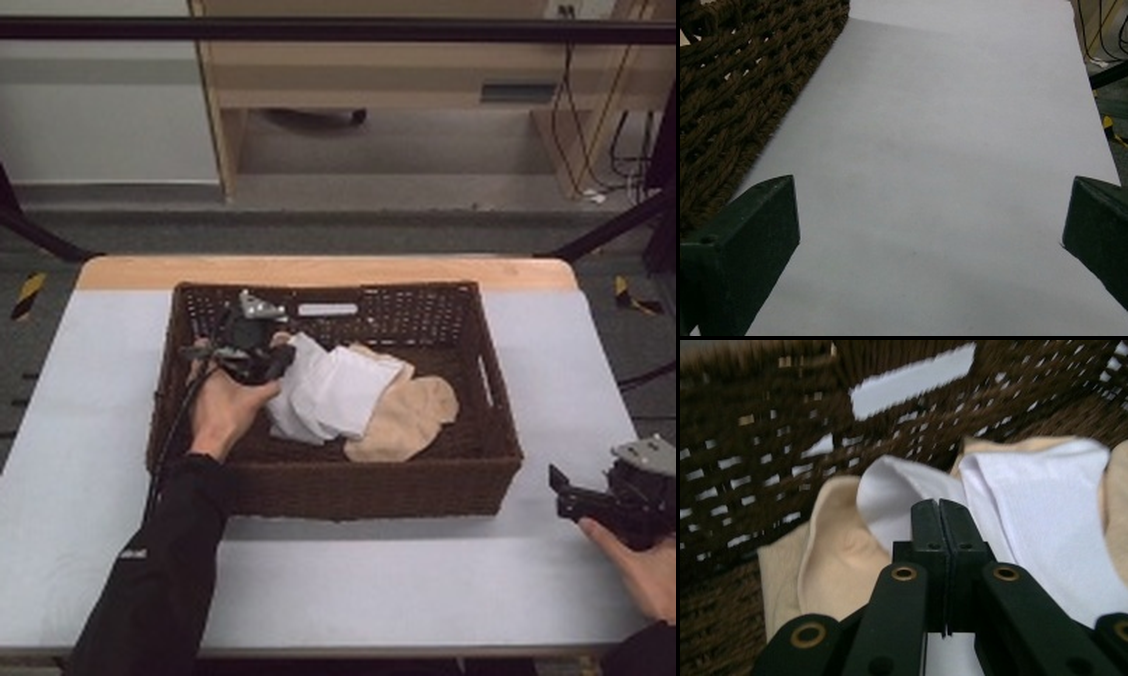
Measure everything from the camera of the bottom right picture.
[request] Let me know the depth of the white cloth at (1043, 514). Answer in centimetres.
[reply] 17.3
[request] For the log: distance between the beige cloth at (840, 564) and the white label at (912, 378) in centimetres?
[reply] 10.0
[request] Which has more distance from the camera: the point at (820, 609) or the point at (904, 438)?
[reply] point at (904, 438)
